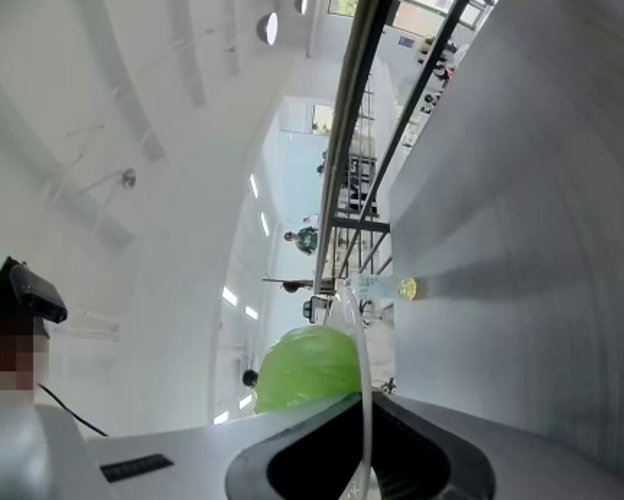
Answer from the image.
### Tell me the distance between the camera and the surface at column 244, row 126. Use meters. Just the number.
4.14

### depth check: the surface at column 293, row 204 vs the surface at column 185, row 198, which is farther
surface at column 293, row 204

### Does the surface at column 301, row 126 lie beyond 7.5 m of the camera?
No.

